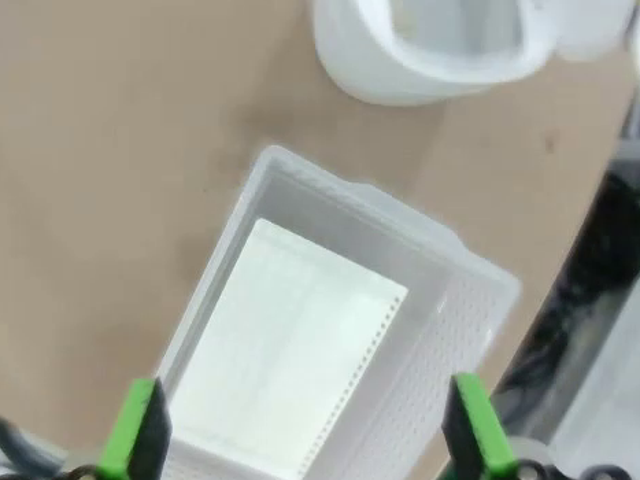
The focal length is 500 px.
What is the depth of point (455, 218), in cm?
41.3
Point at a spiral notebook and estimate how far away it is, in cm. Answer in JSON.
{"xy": [302, 317], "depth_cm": 40.5}
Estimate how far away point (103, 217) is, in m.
0.366
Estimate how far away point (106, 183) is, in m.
0.362
